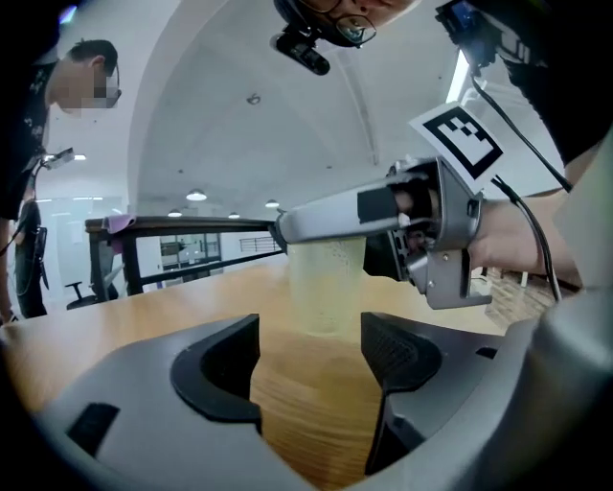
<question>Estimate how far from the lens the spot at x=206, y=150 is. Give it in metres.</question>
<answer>Around 2.782 m.</answer>
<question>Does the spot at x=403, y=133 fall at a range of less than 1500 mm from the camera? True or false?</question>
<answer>False.</answer>
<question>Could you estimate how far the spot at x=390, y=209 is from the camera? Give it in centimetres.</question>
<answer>Around 9.7 cm.</answer>
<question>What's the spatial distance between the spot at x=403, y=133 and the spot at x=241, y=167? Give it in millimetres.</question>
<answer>Around 4725 mm.</answer>
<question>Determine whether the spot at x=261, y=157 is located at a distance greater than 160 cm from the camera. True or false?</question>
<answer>True.</answer>
